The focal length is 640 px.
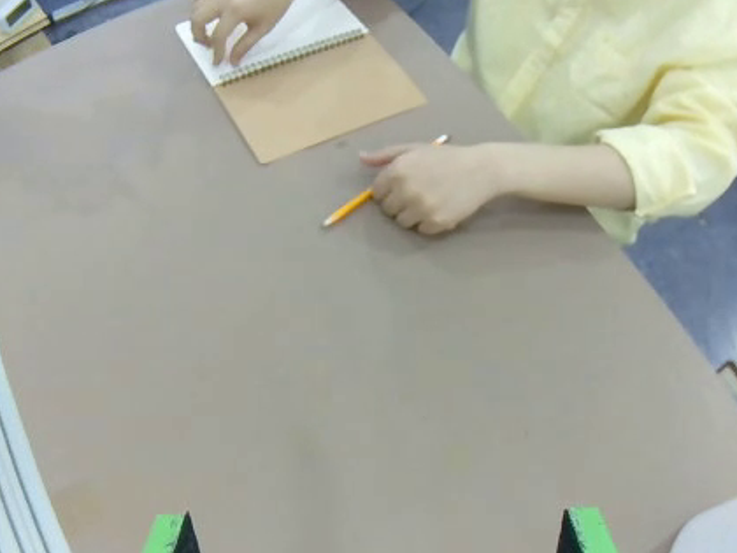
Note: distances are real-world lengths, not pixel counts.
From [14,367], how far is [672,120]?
27.77 inches

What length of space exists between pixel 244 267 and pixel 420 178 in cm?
18.3

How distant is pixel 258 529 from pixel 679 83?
601mm

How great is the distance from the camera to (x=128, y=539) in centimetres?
46.2

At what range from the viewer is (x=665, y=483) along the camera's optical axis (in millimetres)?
506

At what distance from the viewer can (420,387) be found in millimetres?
542

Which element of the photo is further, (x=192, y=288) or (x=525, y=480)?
(x=192, y=288)

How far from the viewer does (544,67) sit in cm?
73.4

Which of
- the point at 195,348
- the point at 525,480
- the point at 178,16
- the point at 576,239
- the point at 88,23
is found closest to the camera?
the point at 525,480

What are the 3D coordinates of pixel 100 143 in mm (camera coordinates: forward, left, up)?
(670, 300, 155)

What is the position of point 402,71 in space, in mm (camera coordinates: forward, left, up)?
(742, -40, 247)

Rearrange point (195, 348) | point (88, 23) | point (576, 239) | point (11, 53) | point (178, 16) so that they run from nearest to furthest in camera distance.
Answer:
point (195, 348)
point (576, 239)
point (178, 16)
point (11, 53)
point (88, 23)

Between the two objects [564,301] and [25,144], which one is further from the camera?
[25,144]

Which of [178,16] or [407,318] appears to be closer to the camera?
[407,318]

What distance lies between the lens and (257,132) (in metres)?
0.680

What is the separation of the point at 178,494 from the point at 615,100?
2.029 feet

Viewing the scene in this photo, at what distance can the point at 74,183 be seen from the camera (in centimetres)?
63.9

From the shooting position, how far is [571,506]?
49.3cm

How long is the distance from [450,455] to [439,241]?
21.1cm

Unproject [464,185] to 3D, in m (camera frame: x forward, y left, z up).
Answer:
(0.584, -0.088, 0.085)

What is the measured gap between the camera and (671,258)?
1760mm

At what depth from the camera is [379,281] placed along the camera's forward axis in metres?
0.593

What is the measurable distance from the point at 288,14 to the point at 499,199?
381mm
